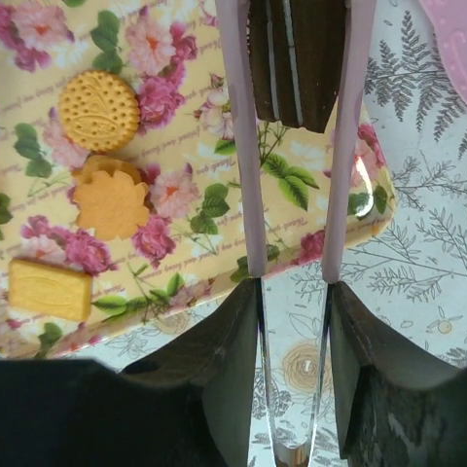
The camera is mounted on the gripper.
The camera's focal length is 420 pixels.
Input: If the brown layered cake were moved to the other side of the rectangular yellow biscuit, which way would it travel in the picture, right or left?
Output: left
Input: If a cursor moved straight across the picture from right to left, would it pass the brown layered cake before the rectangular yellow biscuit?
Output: yes
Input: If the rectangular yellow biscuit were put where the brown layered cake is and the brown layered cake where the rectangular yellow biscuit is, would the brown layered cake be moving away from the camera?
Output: yes
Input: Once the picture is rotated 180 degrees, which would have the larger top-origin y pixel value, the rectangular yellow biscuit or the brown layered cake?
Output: the brown layered cake
